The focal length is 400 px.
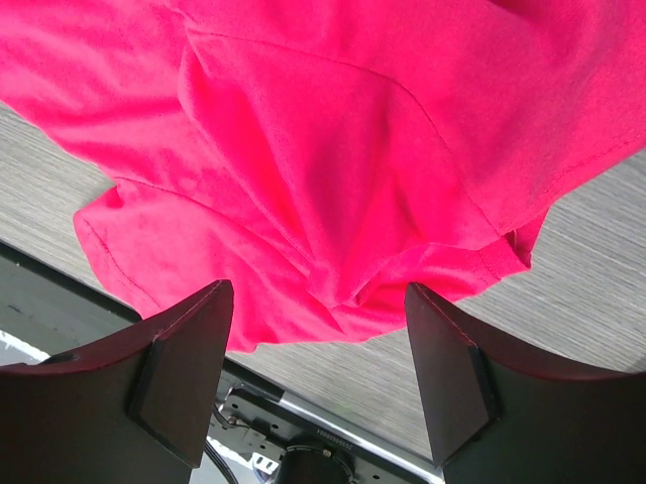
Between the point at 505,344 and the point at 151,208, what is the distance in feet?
0.766

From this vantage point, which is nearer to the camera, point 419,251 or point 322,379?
point 419,251

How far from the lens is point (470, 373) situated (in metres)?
0.084

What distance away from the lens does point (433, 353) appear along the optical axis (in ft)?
0.367

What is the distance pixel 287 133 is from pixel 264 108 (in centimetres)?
1.6

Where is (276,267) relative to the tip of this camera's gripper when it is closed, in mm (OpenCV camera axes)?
(-29, -1, 110)

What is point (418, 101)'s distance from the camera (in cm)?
18.2

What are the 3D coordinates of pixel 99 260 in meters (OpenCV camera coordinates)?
(-0.164, 0.014, 0.285)

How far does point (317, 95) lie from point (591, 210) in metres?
0.150

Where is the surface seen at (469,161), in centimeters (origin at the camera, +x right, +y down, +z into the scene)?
(6.8, -3.7, 18.5)

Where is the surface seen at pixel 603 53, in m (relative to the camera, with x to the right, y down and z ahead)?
(0.108, -0.073, 0.151)

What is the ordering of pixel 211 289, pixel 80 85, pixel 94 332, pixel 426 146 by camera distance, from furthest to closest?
pixel 94 332
pixel 80 85
pixel 426 146
pixel 211 289

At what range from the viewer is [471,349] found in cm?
8.3

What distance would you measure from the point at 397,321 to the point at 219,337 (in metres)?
0.131

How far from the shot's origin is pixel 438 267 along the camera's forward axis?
229mm

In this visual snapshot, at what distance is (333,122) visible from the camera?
190 mm

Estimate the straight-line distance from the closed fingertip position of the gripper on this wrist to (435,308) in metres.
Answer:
0.050

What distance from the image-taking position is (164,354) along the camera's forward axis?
0.284 ft

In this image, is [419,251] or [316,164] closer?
[316,164]

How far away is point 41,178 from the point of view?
28.6 centimetres

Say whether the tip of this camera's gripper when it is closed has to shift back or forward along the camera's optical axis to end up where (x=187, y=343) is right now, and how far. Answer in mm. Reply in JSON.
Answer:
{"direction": "back", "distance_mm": 48}

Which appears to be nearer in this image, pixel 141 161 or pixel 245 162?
pixel 245 162

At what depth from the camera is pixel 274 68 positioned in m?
0.179

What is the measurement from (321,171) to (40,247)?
27.2cm

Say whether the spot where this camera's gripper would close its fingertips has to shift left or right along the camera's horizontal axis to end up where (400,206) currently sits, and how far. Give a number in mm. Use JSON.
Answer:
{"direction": "right", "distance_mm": 42}

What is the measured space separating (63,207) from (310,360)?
0.726 ft

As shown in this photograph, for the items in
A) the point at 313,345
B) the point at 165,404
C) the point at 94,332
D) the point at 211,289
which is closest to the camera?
the point at 165,404
